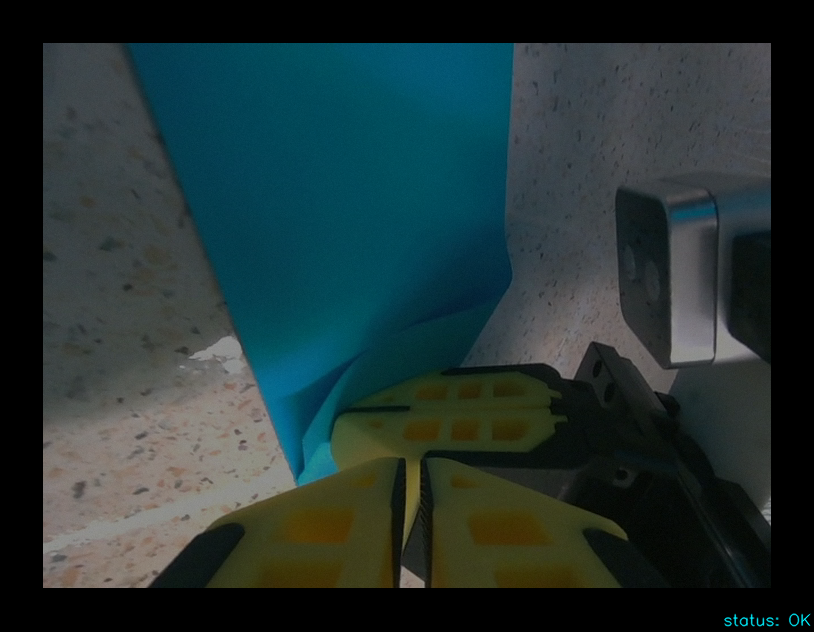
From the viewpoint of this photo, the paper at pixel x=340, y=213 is 10.6cm away.
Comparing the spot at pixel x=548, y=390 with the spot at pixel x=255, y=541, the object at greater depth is the spot at pixel x=548, y=390.
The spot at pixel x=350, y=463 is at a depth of 12.6cm.
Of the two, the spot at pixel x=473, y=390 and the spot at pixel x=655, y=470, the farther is the spot at pixel x=473, y=390.
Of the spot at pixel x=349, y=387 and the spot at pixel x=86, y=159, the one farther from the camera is the spot at pixel x=349, y=387.
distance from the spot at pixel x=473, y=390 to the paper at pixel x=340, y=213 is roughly 7.0cm
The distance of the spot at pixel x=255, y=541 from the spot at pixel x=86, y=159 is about 6.4cm.
